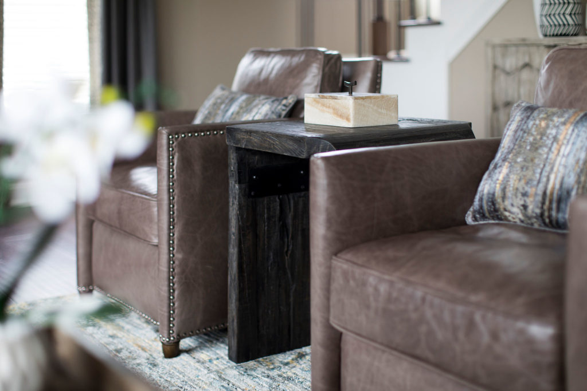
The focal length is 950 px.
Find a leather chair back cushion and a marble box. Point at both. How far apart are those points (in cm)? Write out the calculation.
Leather chair back cushion: pixel (288, 73), depth ≈ 420.7 cm
Marble box: pixel (351, 109), depth ≈ 347.6 cm
Offset in the image plane ≈ 32.4 cm
Depth offset = 420.7 - 347.6 = 73.1 cm
Distance = √(offset in the image plane² + depth offset²) = √(32.4² + 73.1²) = 80.0 cm
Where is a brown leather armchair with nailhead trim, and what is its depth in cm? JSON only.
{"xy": [184, 208], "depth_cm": 362.4}
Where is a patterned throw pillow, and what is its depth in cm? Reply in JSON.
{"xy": [242, 106], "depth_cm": 408.2}
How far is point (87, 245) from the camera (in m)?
4.253
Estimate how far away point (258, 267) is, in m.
3.639
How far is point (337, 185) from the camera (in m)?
3.008
